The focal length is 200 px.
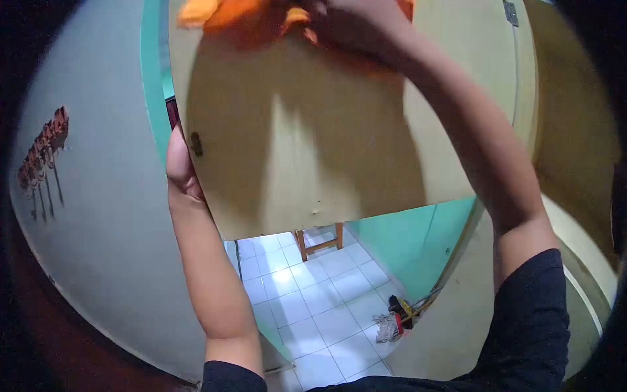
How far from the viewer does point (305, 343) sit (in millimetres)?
1240

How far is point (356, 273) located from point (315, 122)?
1.789 m

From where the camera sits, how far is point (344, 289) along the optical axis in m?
1.630

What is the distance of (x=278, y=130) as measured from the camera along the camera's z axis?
7.82 inches

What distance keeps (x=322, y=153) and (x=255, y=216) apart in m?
0.114

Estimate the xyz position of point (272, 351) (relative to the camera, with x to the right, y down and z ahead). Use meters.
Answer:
(-0.209, 0.755, 0.757)

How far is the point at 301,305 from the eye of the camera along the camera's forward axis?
5.111ft

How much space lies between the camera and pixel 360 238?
207.9 centimetres

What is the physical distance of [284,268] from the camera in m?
1.965

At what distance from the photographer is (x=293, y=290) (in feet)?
5.542

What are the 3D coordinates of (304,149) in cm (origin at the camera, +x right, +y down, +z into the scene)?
(-0.9, -5.0, 21.4)

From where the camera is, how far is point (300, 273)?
6.231ft

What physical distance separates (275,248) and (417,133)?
2.196 m

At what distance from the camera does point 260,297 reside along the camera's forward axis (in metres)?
1.653

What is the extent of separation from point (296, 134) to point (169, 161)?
15.0 cm

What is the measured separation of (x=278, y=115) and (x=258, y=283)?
1960 millimetres

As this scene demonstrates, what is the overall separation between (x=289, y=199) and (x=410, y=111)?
185mm

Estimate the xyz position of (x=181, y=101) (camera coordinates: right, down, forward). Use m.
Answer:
(-0.137, -0.100, 0.160)
